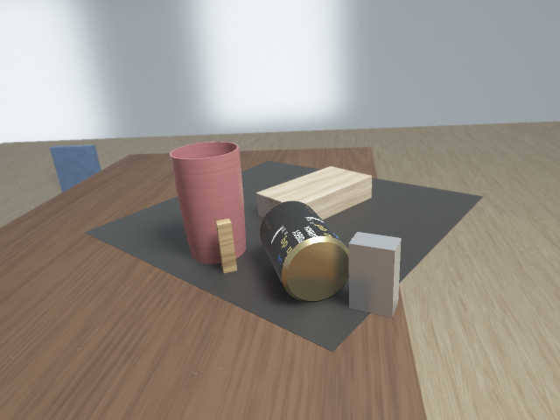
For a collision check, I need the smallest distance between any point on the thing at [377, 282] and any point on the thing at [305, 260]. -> 0.5 centimetres
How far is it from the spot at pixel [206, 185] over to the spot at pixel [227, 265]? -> 9.7 centimetres
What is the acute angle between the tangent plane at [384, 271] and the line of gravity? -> 0 deg
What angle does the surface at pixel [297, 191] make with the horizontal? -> 0 deg
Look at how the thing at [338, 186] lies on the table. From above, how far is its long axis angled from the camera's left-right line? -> 41 deg
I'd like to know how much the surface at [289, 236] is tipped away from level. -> 34 deg
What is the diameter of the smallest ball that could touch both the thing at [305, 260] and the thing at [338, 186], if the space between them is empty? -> 5.9 centimetres
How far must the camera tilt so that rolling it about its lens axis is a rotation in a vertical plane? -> 23 deg
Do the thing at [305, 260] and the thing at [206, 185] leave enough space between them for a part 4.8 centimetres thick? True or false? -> false
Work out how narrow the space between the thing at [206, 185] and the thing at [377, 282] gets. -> 16.1 centimetres
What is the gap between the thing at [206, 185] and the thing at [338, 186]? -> 6.7 centimetres
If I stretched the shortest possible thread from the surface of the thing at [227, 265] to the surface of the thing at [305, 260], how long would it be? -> 3.3 centimetres
